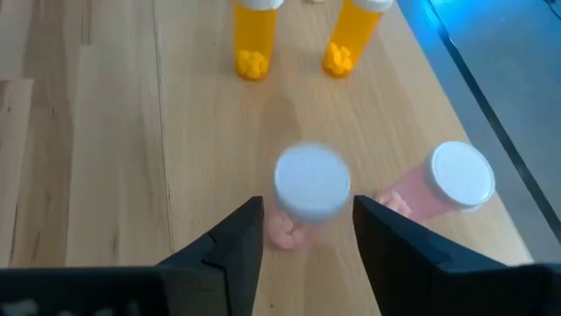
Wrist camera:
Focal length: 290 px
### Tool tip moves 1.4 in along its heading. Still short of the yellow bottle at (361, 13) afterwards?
yes

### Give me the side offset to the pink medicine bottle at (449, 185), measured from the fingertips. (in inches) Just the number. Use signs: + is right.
+1.9

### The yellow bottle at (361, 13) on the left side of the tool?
no

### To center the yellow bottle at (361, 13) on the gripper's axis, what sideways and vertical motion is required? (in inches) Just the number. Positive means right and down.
+1.2, -3.0

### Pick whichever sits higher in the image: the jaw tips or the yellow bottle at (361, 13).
the yellow bottle at (361, 13)

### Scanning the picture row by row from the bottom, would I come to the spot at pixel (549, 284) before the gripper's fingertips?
yes

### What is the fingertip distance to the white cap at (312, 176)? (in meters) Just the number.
0.016

